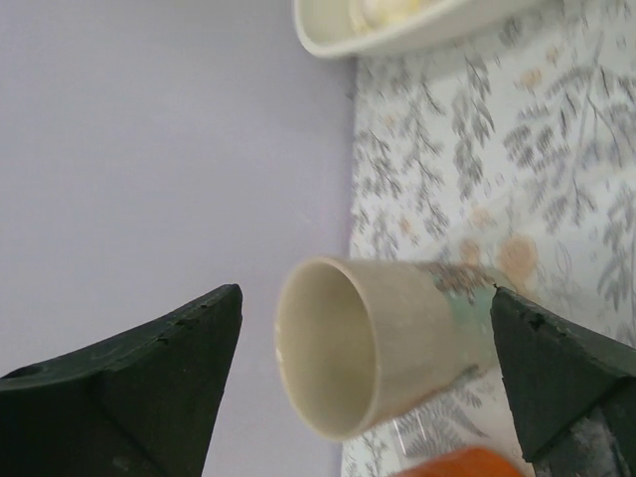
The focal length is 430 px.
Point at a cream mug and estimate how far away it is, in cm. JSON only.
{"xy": [384, 332], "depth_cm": 18.9}
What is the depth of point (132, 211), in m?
0.30
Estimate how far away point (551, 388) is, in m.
0.10
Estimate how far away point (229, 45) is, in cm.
34.5
